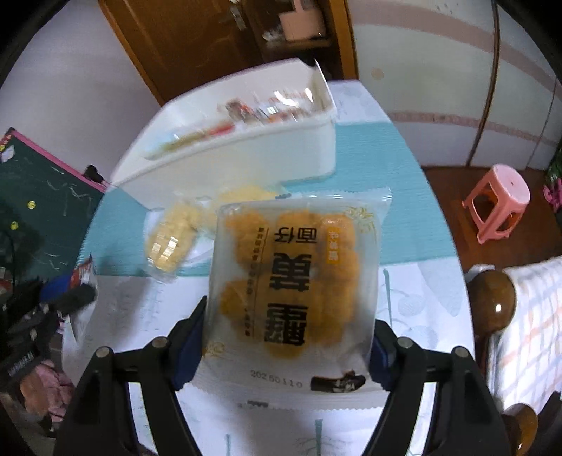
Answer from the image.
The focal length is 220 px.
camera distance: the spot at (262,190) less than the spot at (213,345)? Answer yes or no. no
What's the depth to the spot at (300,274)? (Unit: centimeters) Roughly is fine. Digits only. 9
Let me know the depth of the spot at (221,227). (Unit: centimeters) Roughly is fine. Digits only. 11
